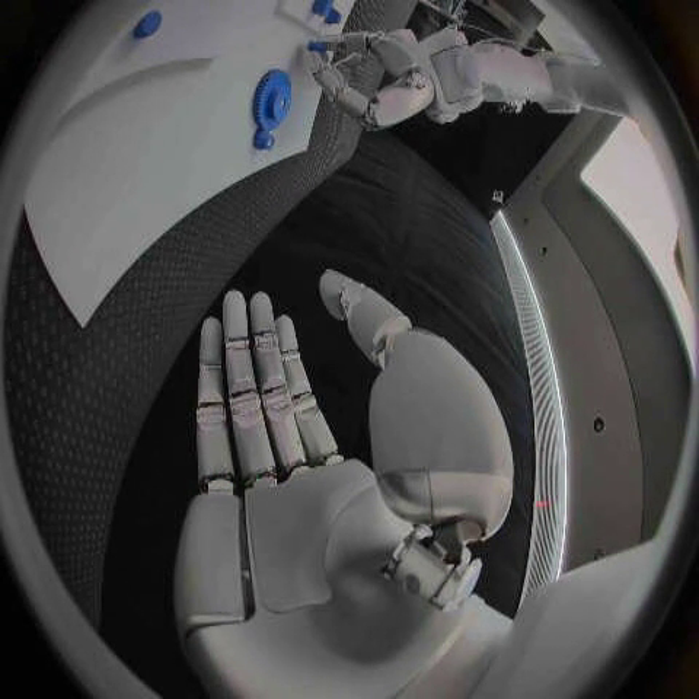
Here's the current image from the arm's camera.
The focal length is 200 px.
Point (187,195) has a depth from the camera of 12.3 cm.
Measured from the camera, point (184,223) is 14.1 cm away.
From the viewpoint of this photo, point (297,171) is 31.8 cm away.
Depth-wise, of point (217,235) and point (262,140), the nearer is point (262,140).
